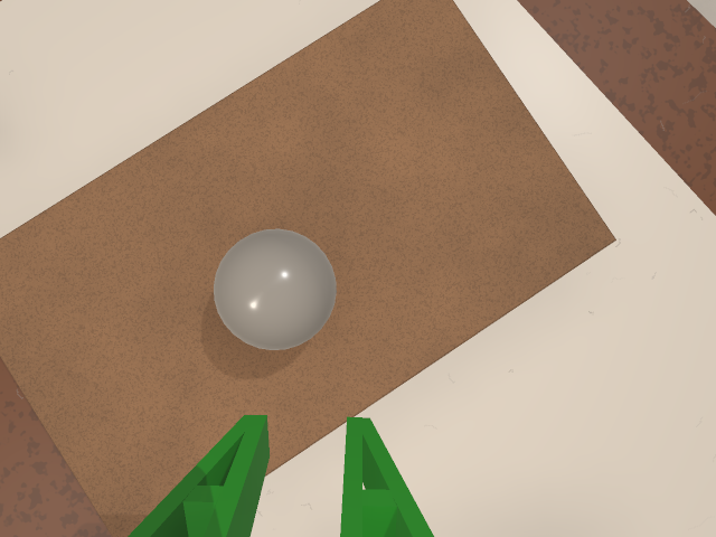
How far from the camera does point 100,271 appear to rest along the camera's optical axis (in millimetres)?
173

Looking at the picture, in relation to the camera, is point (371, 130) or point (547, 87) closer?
point (371, 130)

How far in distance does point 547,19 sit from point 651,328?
158mm

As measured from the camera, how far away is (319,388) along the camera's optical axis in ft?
0.565

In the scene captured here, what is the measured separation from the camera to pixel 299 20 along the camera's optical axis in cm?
21.6

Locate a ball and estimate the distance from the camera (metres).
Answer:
(274, 289), 0.133 metres

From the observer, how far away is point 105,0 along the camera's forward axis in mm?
214

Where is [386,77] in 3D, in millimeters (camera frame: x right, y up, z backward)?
(11, 76, -179)

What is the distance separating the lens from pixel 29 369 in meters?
0.170

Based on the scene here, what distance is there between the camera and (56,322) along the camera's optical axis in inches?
6.75

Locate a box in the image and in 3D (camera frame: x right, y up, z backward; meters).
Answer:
[328, 166], at (-0.012, 0.041, -0.177)

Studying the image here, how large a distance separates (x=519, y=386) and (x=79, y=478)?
187 mm

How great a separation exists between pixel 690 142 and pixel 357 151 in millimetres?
169

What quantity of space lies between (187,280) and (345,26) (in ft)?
0.391

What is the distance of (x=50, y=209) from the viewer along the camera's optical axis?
0.570 feet

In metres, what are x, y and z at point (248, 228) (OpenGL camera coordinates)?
(-0.043, 0.016, -0.175)

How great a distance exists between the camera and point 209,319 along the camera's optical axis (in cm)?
17.3

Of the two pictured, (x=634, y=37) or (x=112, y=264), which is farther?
(x=634, y=37)
